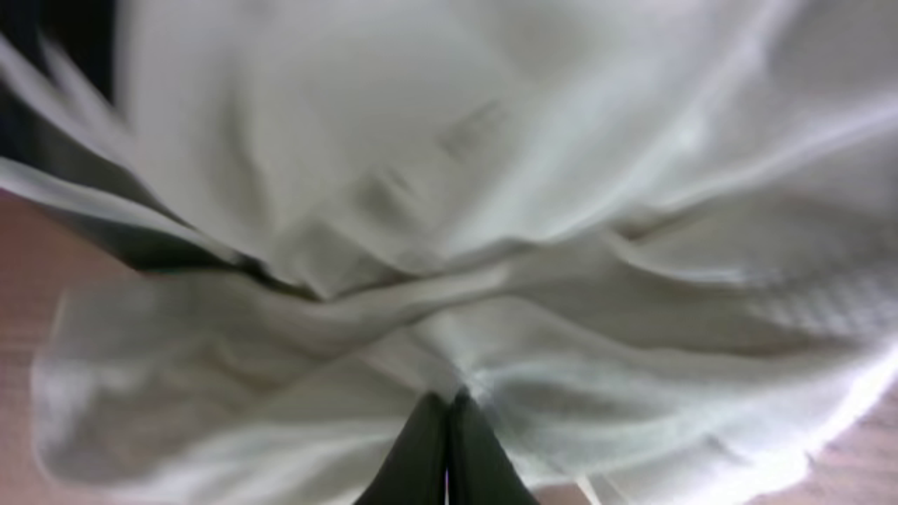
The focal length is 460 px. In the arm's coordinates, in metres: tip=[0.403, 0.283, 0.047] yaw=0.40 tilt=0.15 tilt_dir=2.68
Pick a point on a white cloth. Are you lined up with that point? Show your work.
White cloth: pixel (566, 187)
Where the gripper would land: (460, 317)
Gap right in the picture ~ 0.028 m
Gap up in the picture ~ 0.041 m
Picture right, in the arm's axes = (cos(yaw), sin(yaw)) = (cos(0.40), sin(0.40)) = (0.921, 0.389)
Picture up, in the arm's axes = (-sin(yaw), cos(yaw)) = (-0.389, 0.921)
Move = gap right * picture right + gap up * picture up = 0.028 * (0.921, 0.389) + 0.041 * (-0.389, 0.921) = (0.010, 0.049) m
New position = tip + move = (0.403, 0.283) + (0.010, 0.049) = (0.413, 0.332) m
Distance to move = sqrt(0.010**2 + 0.049**2) = 0.050 m
Lined up (within 0.02 m)? 0.050 >= 0.02, so no
